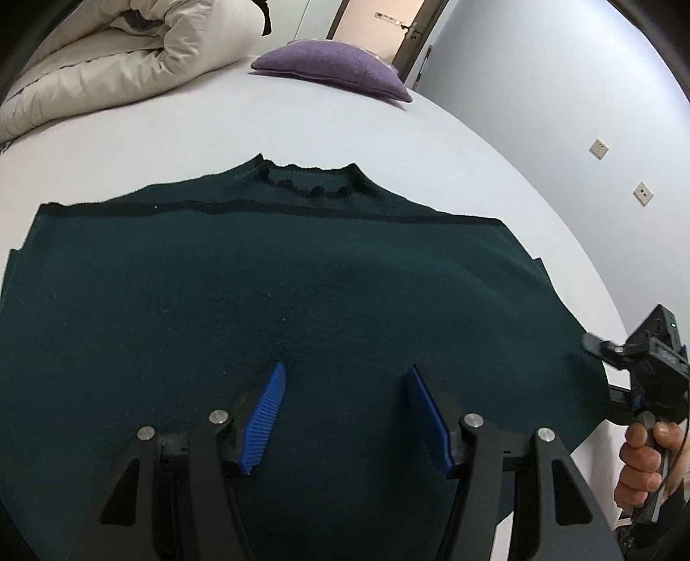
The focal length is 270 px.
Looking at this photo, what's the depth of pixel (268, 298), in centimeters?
It's 12.1 centimeters away.

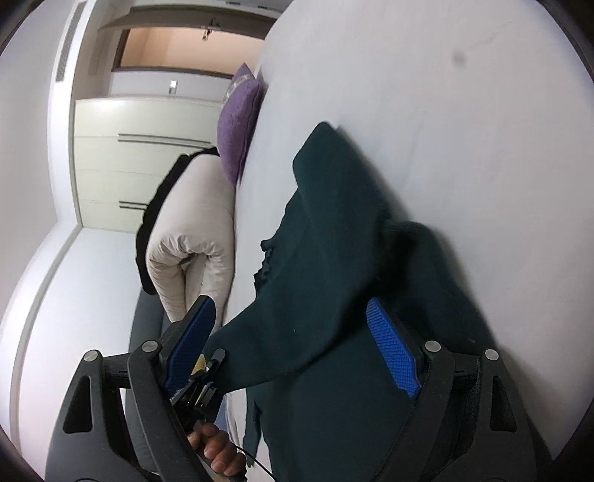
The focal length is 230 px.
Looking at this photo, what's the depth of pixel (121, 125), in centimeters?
It's 152.3 centimeters away.

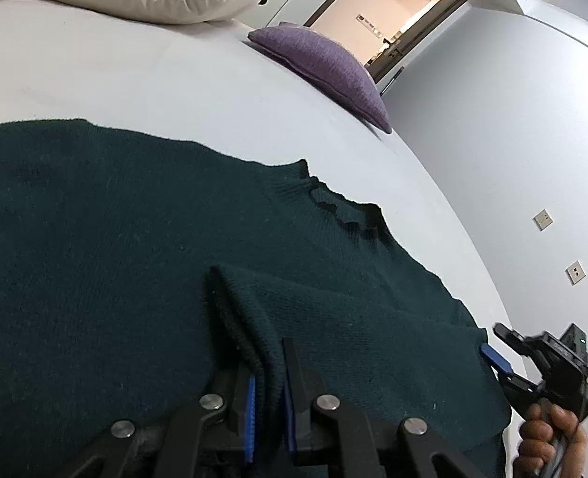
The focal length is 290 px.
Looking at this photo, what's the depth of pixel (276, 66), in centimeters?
It's 52.6 centimeters away.

